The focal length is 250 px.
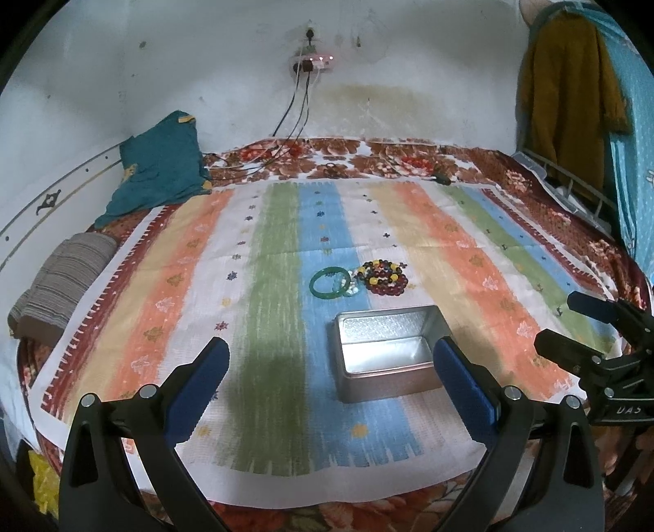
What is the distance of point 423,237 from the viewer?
1.849ft

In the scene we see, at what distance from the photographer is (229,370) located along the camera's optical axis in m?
0.30

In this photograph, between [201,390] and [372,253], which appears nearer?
[201,390]

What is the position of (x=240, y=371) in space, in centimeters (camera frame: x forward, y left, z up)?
(30.1, 12.1, -13.5)

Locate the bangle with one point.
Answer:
[329,282]

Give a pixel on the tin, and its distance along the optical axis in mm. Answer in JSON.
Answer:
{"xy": [386, 352], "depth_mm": 333}

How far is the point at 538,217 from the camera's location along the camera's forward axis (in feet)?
2.39

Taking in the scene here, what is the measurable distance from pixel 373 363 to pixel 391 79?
1.13m

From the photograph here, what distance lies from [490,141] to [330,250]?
3.982 feet

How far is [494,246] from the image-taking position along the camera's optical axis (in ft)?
1.82

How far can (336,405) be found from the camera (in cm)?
27.1

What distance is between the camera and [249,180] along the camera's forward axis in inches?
33.13

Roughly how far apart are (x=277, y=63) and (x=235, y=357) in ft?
3.60

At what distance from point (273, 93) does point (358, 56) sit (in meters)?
0.41

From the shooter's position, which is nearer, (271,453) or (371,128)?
(271,453)

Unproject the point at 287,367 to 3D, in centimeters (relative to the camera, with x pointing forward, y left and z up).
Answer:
(31.2, 5.8, -12.9)

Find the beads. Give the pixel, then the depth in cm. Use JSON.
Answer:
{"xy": [382, 278], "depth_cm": 45.1}

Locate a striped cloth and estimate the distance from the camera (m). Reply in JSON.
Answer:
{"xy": [286, 327], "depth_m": 0.365}

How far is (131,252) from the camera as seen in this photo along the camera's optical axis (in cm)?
51.4

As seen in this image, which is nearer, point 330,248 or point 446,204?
point 330,248

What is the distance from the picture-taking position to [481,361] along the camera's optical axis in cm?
31.1
